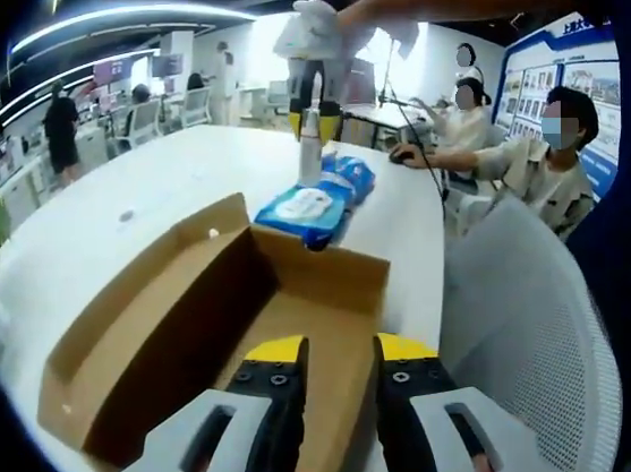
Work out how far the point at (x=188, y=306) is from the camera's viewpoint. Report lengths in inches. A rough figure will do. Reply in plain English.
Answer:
Relative to the camera, the point at (x=188, y=306) sits at a depth of 7 in.
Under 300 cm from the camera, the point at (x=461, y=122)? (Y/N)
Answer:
Y
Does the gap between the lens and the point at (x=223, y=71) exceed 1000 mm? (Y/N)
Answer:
Y
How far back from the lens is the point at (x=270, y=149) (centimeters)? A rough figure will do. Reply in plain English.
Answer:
In this image, the depth of the point at (x=270, y=149) is roughly 73 cm.
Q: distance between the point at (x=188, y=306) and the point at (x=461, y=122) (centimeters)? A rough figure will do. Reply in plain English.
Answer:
The real-world distance between the point at (x=188, y=306) and the point at (x=461, y=122) is approximately 187 cm.
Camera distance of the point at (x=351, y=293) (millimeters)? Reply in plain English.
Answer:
In camera coordinates, the point at (x=351, y=293) has a depth of 258 mm.
